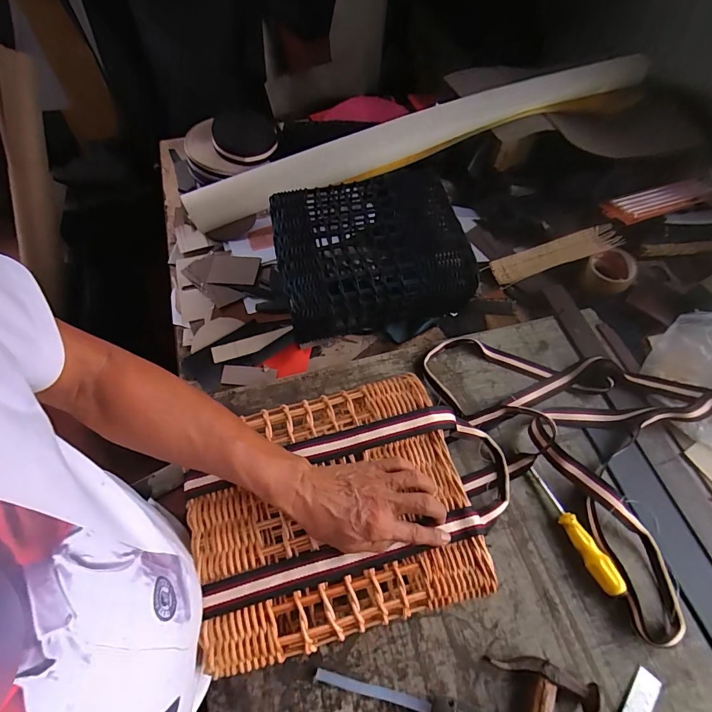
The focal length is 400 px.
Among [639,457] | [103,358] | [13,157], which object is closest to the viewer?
[103,358]

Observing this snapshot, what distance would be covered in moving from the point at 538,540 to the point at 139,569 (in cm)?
49.3

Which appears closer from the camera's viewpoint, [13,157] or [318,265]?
[318,265]

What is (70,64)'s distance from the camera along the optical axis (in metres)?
1.179

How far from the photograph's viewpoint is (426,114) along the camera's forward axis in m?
0.977

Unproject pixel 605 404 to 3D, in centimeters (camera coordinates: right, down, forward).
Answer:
(40.4, 7.8, 65.4)

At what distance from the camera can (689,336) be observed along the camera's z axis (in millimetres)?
622

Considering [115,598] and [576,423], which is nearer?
[115,598]

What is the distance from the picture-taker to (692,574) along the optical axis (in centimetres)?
52.5

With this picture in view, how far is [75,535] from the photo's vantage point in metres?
0.230

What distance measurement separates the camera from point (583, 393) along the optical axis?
2.168 ft

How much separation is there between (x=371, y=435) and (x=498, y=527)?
24.8cm

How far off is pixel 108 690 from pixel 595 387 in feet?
2.308

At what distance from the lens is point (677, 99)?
0.893 m

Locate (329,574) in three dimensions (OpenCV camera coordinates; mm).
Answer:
(-27, 214, 388)

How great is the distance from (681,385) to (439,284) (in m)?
0.433

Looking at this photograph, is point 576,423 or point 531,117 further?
point 531,117

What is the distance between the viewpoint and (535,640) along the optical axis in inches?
19.13

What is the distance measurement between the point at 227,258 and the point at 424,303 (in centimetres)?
40.9

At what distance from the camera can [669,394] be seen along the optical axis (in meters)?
0.649

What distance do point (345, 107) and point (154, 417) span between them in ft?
3.179

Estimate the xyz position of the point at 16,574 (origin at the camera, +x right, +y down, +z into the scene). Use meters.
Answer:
(-0.167, 0.107, 0.191)

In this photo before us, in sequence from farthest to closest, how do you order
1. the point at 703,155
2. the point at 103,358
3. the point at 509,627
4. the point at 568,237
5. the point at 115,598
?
the point at 703,155, the point at 568,237, the point at 509,627, the point at 103,358, the point at 115,598
